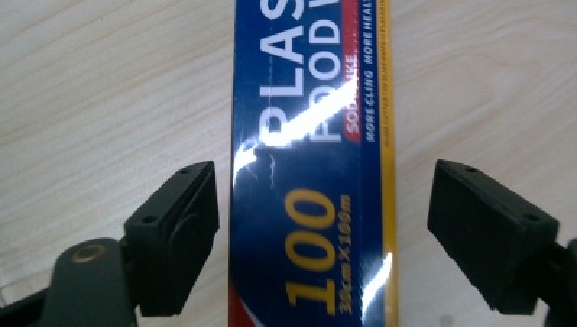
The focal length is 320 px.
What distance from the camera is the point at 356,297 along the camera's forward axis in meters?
0.09

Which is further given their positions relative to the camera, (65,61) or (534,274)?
(65,61)

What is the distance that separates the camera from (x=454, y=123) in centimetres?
15.4

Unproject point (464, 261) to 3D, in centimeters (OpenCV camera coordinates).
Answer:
(4.8, 2.6, 8.3)

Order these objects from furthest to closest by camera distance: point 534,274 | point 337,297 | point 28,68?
point 28,68 → point 337,297 → point 534,274

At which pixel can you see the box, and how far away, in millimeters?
(313, 161), 94 millimeters

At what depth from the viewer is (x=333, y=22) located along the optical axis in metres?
0.10

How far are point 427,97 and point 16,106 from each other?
19.5cm

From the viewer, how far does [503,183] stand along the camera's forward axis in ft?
0.50

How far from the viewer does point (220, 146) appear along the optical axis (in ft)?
0.49

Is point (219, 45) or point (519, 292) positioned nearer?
point (519, 292)

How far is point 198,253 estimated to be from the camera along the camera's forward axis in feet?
0.28

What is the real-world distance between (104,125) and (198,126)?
0.04 metres

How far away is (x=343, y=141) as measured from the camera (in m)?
0.10

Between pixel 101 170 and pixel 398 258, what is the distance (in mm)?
145

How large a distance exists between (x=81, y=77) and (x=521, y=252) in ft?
0.59

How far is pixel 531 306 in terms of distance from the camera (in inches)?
2.80

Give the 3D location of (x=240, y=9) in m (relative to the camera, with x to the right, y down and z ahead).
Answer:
(-0.015, -0.049, 0.100)
